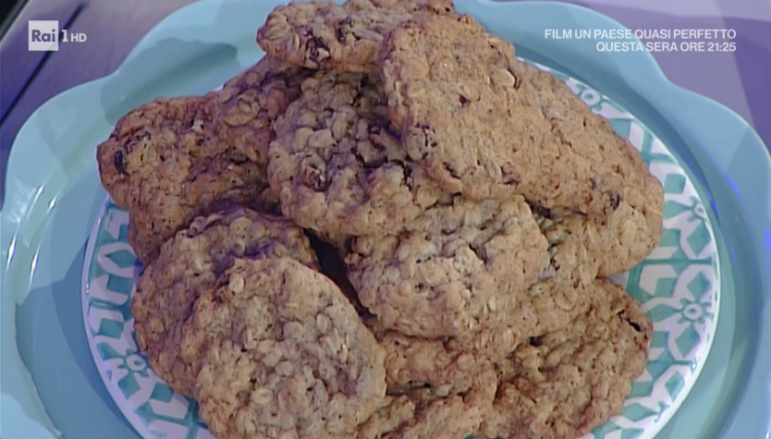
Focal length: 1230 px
Estimate, in the real 3D scene, the distance from the spot at pixel (634, 355) to the spot at pixel (448, 228). Roughly is fine. Write numbers in words.
Answer: Four inches
Tell me the distance between the camera and the cookie @ (496, 121). Roughly is fine. Write numbers in words.
Answer: Seventeen inches
Is the spot at pixel (634, 355) less than 30 inches from the camera? Reply YES or NO.
Answer: YES
Camera distance of the spot at pixel (273, 40)? Roughly is fine. Write numbers in words.
Answer: Seventeen inches
Find the distance between the spot at pixel (448, 228) and the camera. Roughly is fine. Write numbers in words.
Answer: Seventeen inches
For this image, determine the depth of the spot at pixel (430, 263). Roughly is fine. Write numbers in words.
Answer: Seventeen inches
